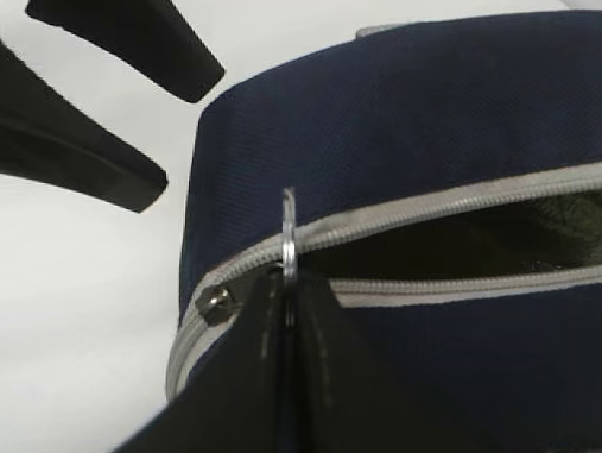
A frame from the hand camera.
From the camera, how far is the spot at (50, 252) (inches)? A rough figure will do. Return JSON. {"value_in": 16}
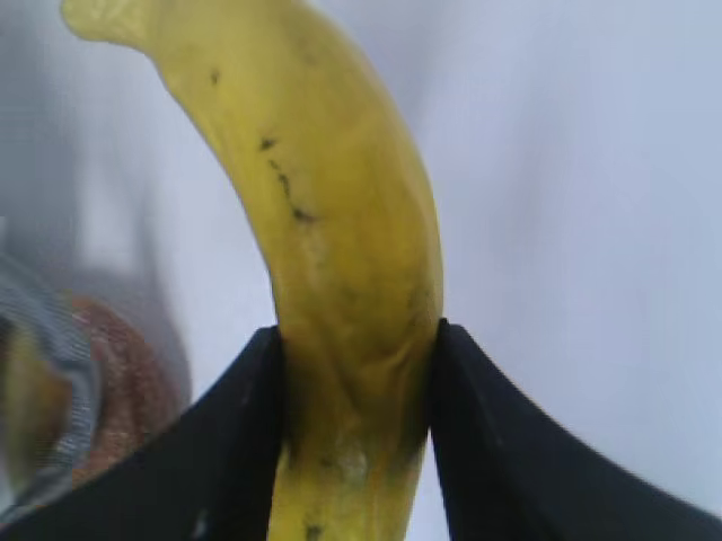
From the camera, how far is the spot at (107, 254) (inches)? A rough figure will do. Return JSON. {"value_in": 10}
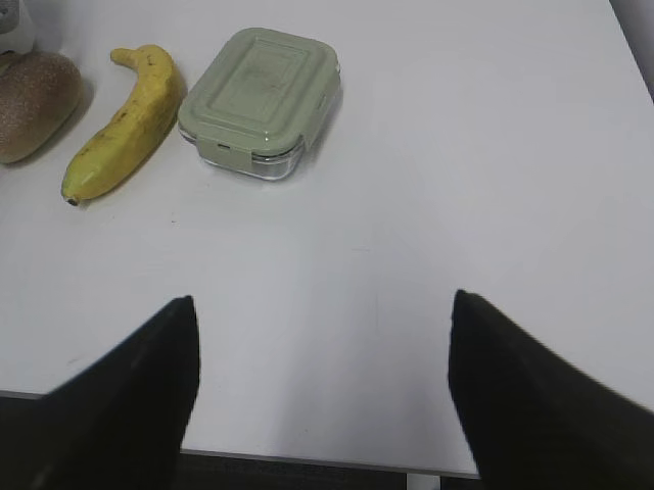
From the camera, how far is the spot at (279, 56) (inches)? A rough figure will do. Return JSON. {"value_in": 17}
